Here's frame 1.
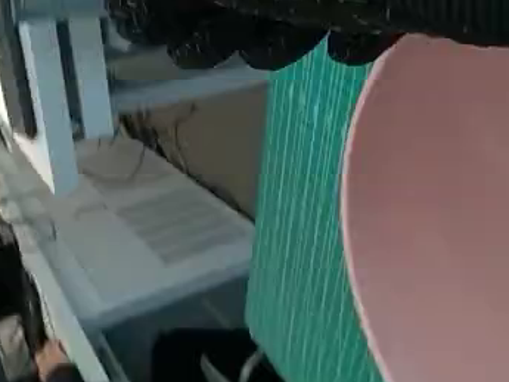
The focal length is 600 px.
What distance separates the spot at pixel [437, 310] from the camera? 220 millimeters
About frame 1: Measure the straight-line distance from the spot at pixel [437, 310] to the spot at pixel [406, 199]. 41 millimeters
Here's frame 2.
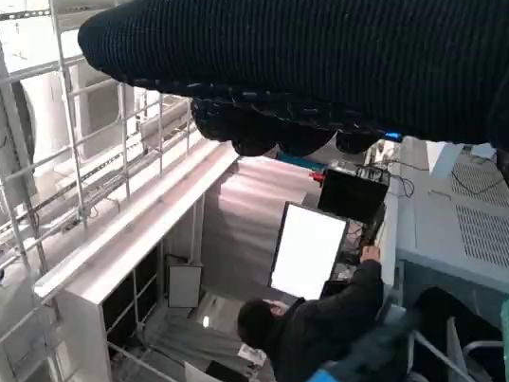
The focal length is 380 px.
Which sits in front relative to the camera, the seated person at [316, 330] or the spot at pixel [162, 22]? The spot at pixel [162, 22]
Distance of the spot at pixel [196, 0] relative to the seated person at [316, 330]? 1249 millimeters
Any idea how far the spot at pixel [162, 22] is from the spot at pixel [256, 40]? 19 millimeters
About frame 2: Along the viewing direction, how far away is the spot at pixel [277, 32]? 63 millimeters
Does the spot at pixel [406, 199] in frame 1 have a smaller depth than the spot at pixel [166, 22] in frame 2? No
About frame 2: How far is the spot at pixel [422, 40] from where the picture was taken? 56 millimeters
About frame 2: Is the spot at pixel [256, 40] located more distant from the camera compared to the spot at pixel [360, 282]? No
